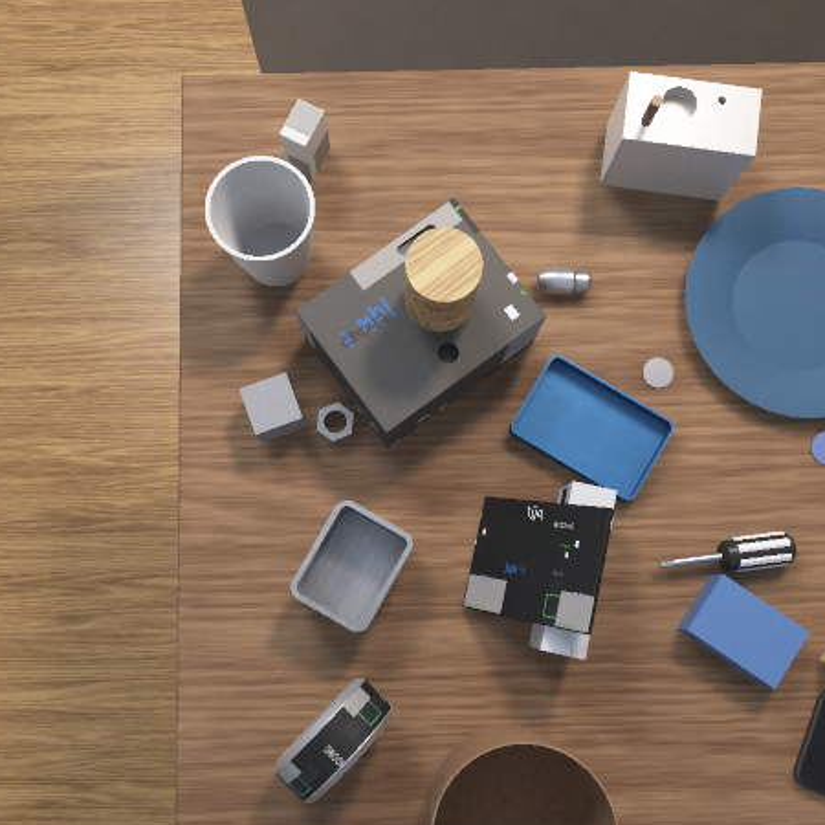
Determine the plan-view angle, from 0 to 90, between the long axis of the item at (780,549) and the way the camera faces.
79 deg.

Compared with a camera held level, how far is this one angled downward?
80 deg.

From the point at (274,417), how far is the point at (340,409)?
5.1 cm.

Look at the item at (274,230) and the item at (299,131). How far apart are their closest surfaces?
3.0 cm.

